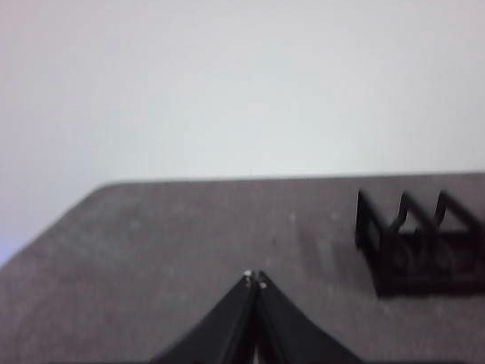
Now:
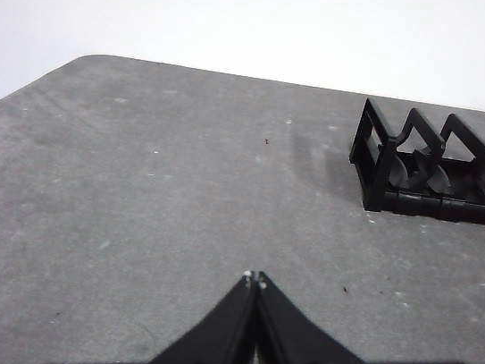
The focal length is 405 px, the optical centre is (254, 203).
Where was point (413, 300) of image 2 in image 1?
out of view
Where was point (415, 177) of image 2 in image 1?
[420, 258]
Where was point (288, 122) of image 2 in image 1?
[292, 217]
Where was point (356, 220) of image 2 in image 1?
[371, 311]
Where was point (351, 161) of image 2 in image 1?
[357, 248]
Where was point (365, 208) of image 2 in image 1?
[378, 297]
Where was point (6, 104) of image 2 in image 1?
[33, 248]
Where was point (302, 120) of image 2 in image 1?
[305, 213]
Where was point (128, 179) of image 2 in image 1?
[147, 305]
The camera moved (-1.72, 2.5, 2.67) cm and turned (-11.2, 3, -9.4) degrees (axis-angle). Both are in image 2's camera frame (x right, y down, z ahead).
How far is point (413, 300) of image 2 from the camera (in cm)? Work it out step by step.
Match in image 1: out of view, so can't triangulate
Estimated depth ≈ 30.5 cm
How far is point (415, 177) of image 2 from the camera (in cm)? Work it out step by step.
Match in image 1: (420, 258)
Lens distortion: small
Without the rotation = (420, 258) rotated by (11.2, -3, 9.4) degrees = (389, 202)
Disparity in x = 389 - 415 = -26 px
Pixels from centre = 389 - 254 = 135 px
Depth = (focal length · move right - pixels from centre · move ahead) / disparity = (405 · (-1.72) - 135 · 2.67) / (-26) = (-696.6 - 360.45) / (-26) = -1057.05 / (-26) = 40.7 cm
